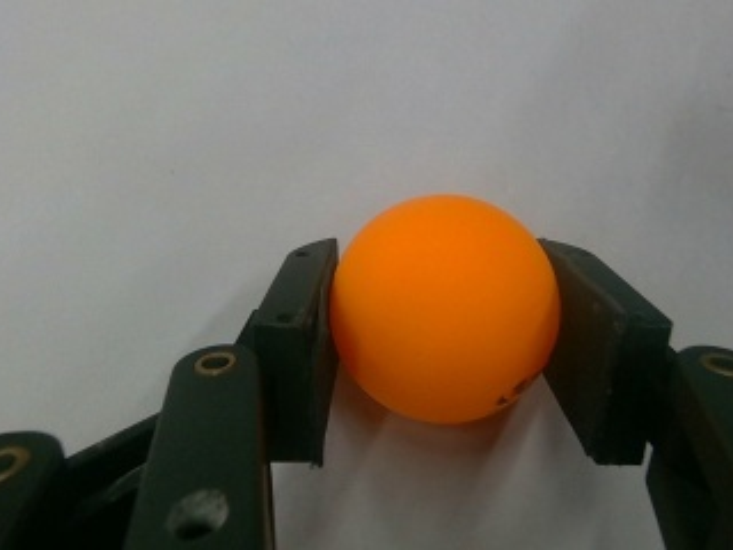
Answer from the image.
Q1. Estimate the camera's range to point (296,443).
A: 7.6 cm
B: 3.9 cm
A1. A

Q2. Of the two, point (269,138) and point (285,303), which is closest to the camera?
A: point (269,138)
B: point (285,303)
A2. B

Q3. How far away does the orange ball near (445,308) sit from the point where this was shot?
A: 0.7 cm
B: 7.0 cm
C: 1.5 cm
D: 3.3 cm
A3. B

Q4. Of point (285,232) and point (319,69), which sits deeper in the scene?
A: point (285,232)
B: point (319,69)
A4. B

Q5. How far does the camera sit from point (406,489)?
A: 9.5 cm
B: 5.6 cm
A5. A

